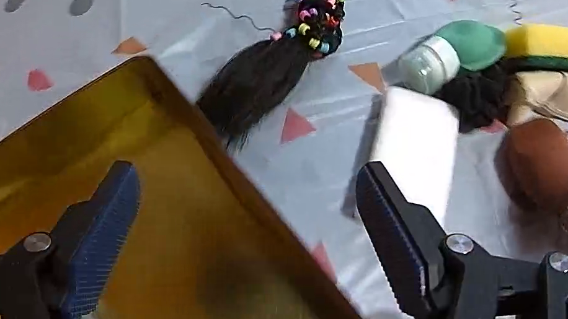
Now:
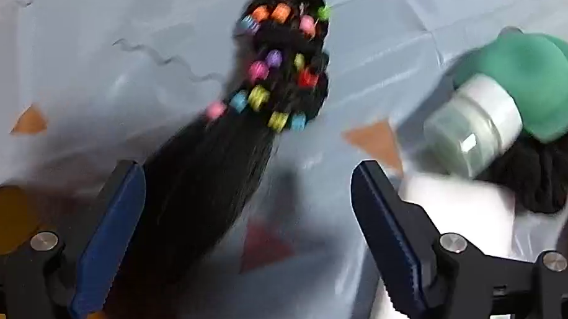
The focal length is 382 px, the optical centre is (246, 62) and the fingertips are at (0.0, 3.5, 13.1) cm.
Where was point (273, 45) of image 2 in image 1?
[313, 5]
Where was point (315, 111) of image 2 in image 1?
[334, 48]
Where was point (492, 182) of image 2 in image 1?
[443, 100]
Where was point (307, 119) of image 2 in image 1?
[329, 50]
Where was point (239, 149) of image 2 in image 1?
[286, 60]
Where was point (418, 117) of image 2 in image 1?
[396, 62]
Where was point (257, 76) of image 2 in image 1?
[303, 18]
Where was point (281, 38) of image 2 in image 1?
[317, 2]
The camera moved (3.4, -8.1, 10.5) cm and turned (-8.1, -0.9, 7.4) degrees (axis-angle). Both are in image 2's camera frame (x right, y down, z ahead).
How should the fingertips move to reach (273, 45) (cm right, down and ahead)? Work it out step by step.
In image 1: (313, 5)
Lens distortion: small
Without the rotation = (313, 5) rotated by (8.1, 0.9, -7.4) degrees = (310, -61)
Parallax in y = -61 - 45 = -106 px
Pixels from centre = -61 - 62 = -123 px
Depth = (focal length * move down - pixels from centre * move ahead) / parallax = (382 * (-8.1) - (-123) * 10.5) / (-106) = (-3094.2 - (-1291.5)) / (-106) = -1802.7 / (-106) = 17.0 cm
Right of the camera = (x - centre x) * depth / focal length = (273 - 246) * 17.0 / 382 = 1.2 cm
Down from the camera = (y - centre y) * depth / focal length = (45 - 62) * 17.0 / 382 = -0.8 cm
Offset = (right, down, depth) - fingertips = (1.2, -0.8, 17.0) - (0.0, 3.5, 13.1) = (1.2, -4.3, 3.9) cm
Between the fingers? no
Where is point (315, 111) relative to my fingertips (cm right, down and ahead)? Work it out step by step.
In image 1: (334, 48)
Lens distortion: small
Without the rotation = (334, 48) rotated by (8.1, 0.9, -7.4) degrees = (336, -19)
Parallax in y = -19 - 111 = -130 px
Pixels from centre = -19 - 62 = -81 px
Depth = (focal length * move down - pixels from centre * move ahead) / parallax = (382 * (-8.1) - (-81) * 10.5) / (-130) = (-3094.2 - (-850.5)) / (-130) = -2243.7 / (-130) = 17.3 cm
Right of the camera = (x - centre x) * depth / focal length = (315 - 246) * 17.3 / 382 = 3.1 cm
Down from the camera = (y - centre y) * depth / focal length = (111 - 62) * 17.3 / 382 = 2.2 cm
Offset = (right, down, depth) - fingertips = (3.1, 2.2, 17.3) - (0.0, 3.5, 13.1) = (3.1, -1.3, 4.2) cm
Between the fingers? no
